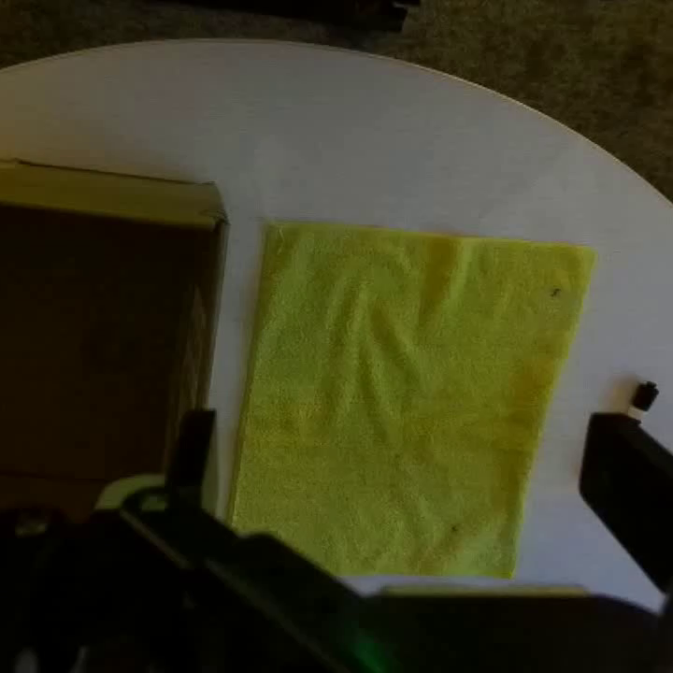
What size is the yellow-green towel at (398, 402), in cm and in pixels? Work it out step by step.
True size: about 29.7 cm
Endpoints: (247, 382), (542, 421)
Apparent size = sqrt((542 - 247)^2 + (421 - 382)^2) = 298 px
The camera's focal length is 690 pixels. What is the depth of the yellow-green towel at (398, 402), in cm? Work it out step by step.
Distance from the camera = focal length * true size / apparent size = 690 * 29.7 / 298 = 68.8 cm
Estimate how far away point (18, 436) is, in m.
0.639
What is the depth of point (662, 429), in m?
0.702
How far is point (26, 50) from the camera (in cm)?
130.5
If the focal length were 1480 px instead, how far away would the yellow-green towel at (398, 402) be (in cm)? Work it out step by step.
Distance from the camera = focal length * true size / apparent size = 1480 * 29.7 / 298 = 147.5 cm
